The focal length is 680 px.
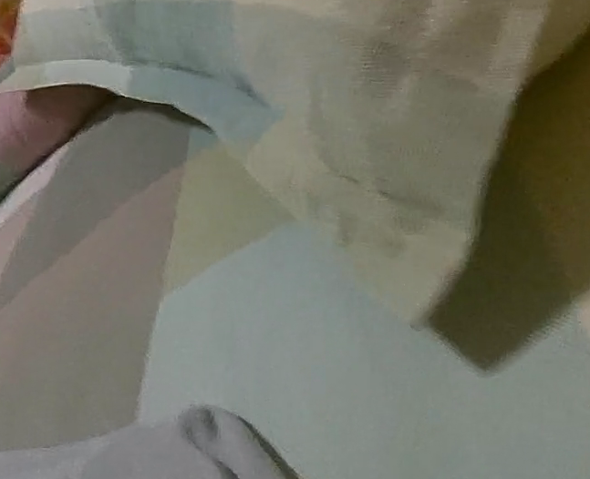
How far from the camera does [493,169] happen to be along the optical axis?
22.2cm

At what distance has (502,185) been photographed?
0.214 meters

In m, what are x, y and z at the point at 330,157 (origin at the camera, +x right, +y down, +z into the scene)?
(0.010, -0.024, 0.195)

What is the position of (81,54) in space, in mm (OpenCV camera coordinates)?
(-172, -160, 535)

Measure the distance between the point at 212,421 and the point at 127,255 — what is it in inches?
7.05

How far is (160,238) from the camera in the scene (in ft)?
1.189

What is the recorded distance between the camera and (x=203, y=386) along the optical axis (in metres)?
0.244

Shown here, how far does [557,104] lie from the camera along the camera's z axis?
223 millimetres

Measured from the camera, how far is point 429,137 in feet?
0.543

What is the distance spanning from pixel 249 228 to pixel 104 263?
12.8 centimetres

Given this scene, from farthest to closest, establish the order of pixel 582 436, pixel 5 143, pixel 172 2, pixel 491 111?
1. pixel 5 143
2. pixel 172 2
3. pixel 491 111
4. pixel 582 436

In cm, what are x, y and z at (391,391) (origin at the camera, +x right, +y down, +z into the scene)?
(2.7, 4.2, 18.5)

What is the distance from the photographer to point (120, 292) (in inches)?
13.75

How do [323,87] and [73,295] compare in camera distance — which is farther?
[73,295]

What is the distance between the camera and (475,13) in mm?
164

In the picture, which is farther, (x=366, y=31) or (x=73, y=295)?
(x=73, y=295)

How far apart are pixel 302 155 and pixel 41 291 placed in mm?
295

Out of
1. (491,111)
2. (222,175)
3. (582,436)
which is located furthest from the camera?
(222,175)

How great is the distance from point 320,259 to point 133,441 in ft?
0.327

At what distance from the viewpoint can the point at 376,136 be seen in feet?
0.574

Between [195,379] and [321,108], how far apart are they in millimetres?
118

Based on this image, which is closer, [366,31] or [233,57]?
[366,31]

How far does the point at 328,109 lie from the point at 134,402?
0.151 m
